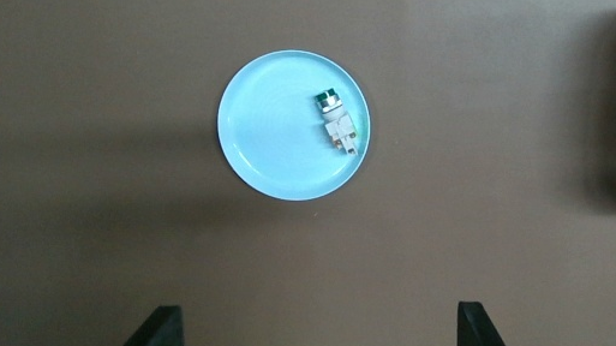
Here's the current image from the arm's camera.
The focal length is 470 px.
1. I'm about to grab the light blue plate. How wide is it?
18.4 cm
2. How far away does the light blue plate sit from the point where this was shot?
58.0 cm
